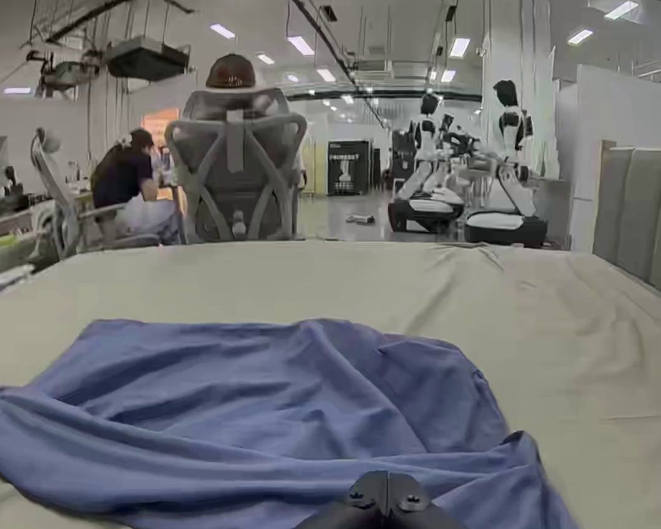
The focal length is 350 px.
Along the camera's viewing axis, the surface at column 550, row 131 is 3.01 m out.
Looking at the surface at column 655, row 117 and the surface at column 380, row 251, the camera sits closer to the surface at column 380, row 251.
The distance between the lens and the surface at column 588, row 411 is 0.27 m.
